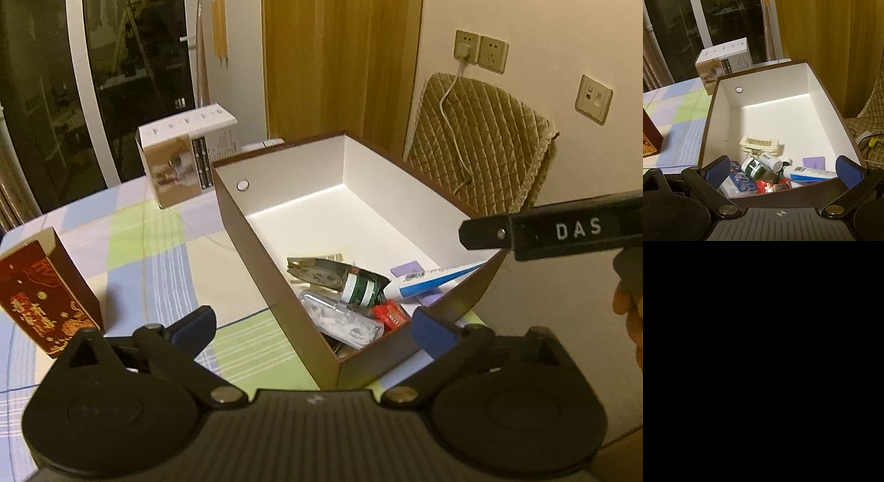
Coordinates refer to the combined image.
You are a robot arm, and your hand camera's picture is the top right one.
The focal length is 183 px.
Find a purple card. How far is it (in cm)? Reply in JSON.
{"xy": [814, 161], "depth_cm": 37.4}
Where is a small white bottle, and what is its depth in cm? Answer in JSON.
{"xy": [771, 160], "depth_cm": 34.7}
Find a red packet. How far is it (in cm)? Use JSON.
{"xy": [773, 186], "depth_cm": 29.2}
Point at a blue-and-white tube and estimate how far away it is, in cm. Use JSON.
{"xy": [810, 174], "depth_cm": 28.7}
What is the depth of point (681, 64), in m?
1.845
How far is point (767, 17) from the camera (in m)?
1.326
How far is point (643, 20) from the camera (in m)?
1.257
